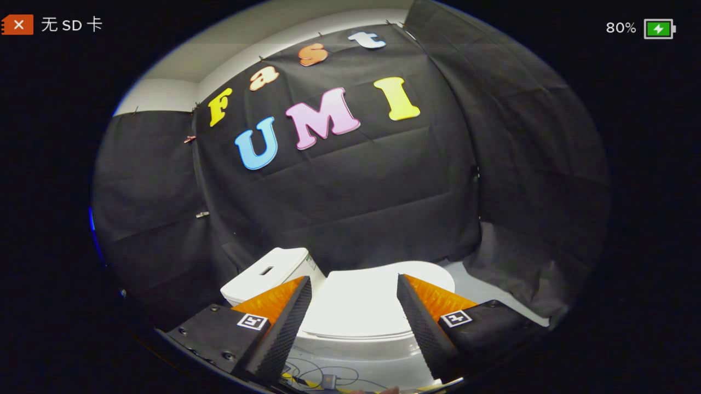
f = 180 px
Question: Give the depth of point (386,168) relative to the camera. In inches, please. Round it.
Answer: About 34 inches.

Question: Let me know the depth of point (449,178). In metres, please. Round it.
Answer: About 0.85 metres.

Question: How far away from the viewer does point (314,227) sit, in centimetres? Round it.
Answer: About 100 centimetres.

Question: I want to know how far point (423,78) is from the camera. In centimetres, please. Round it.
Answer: About 71 centimetres.

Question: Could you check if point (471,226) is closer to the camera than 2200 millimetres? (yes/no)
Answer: Yes.

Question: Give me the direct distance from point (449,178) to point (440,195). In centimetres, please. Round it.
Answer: About 12 centimetres.

